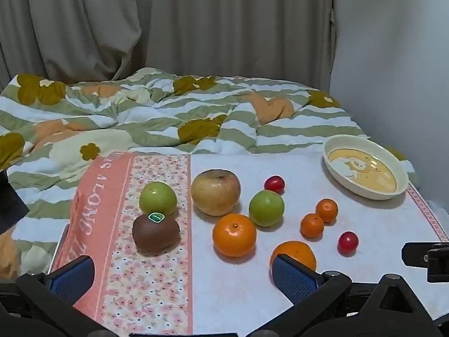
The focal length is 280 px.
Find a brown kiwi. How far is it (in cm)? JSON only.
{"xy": [156, 231], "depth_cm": 35.7}
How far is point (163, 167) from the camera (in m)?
0.51
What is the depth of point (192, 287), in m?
0.33
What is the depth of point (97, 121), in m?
1.02
